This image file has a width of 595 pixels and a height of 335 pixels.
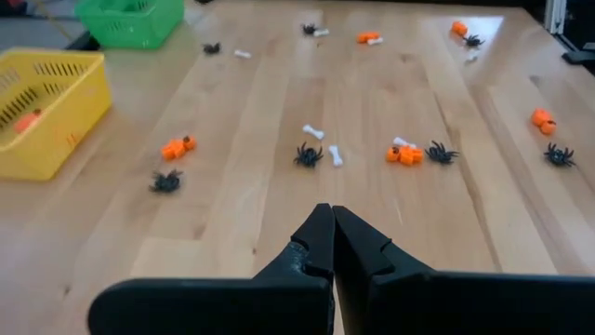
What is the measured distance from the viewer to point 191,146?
309 millimetres

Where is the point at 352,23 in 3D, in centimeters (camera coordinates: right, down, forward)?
(8.9, -24.9, 50.7)

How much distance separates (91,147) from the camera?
1.027ft

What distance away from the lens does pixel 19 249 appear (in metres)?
0.234

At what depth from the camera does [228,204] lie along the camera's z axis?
25.7 cm

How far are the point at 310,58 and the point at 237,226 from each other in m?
0.289

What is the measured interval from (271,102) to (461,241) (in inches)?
9.76

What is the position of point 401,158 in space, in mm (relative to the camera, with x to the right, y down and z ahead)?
(100, -12, 298)

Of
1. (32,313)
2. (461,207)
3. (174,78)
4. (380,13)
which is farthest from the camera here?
(380,13)

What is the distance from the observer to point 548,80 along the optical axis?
40.1cm

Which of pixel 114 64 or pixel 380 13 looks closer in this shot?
pixel 114 64

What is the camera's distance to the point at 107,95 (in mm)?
344

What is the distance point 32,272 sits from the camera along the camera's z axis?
219 millimetres

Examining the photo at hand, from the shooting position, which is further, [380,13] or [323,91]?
[380,13]

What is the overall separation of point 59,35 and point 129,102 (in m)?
2.502

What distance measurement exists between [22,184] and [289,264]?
1.106ft

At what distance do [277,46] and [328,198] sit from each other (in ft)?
0.959

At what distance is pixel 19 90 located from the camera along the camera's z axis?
0.337 m

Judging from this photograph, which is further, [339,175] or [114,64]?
[114,64]

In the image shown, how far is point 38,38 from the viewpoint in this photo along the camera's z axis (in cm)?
210.4

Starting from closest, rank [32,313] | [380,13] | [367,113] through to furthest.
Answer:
[32,313] → [367,113] → [380,13]

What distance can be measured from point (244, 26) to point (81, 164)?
335mm

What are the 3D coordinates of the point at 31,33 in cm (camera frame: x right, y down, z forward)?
(-193.6, -99.5, 215.4)
